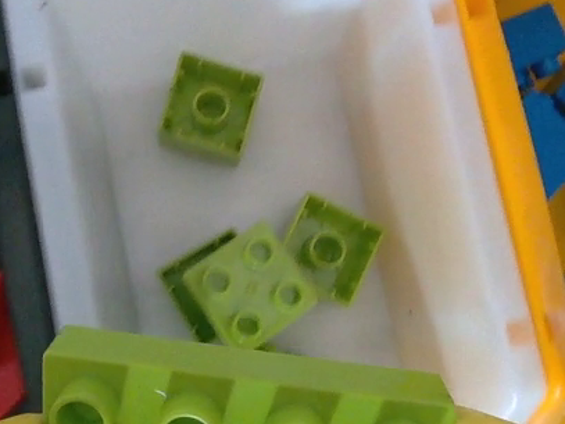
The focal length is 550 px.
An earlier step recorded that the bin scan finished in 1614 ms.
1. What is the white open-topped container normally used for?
Storing or sorting small items
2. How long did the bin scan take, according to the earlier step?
1614 ms
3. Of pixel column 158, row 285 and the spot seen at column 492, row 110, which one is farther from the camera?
pixel column 158, row 285
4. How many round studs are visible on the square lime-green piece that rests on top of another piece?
There are four round studs visible on that piece.
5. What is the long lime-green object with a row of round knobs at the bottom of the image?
It is a toy building brick.
